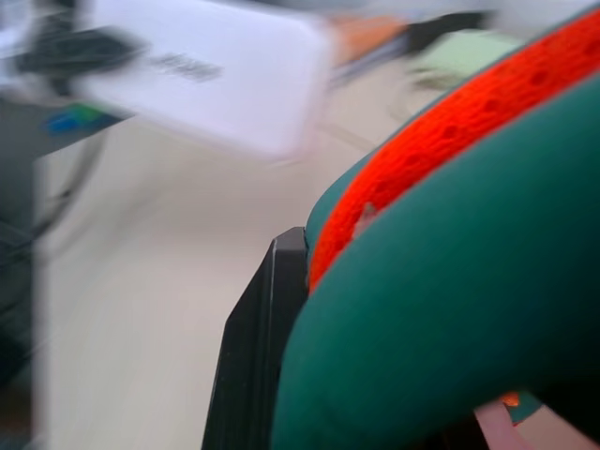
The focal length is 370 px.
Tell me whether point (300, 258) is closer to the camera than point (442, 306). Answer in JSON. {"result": false}
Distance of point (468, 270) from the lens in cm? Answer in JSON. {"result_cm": 5}
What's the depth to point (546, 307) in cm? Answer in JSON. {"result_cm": 5}
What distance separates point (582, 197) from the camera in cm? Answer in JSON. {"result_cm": 5}
